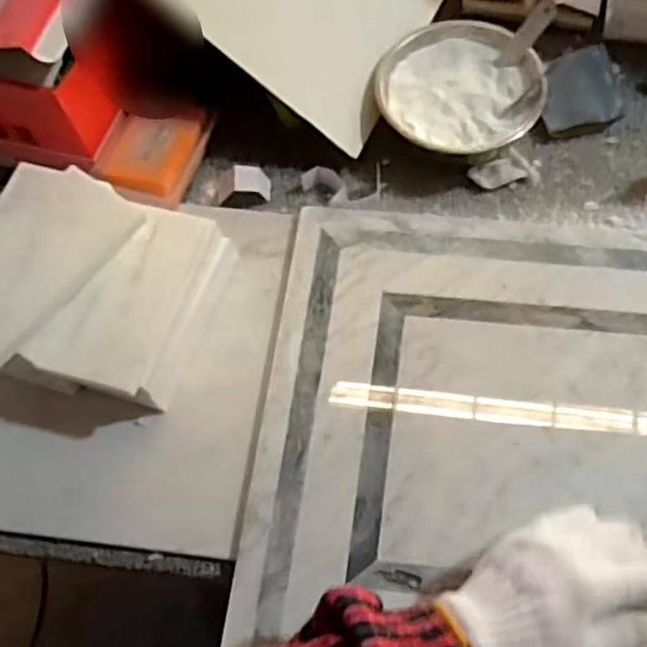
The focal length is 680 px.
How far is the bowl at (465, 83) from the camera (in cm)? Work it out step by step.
Opposite edges: (373, 88), (547, 88)
Physical size ≈ 15.8 cm
Apparent size = 547 - 373 = 174 px
Depth = focal length · physical size / apparent size = 680 · 15.8 / 174 = 61.7 cm
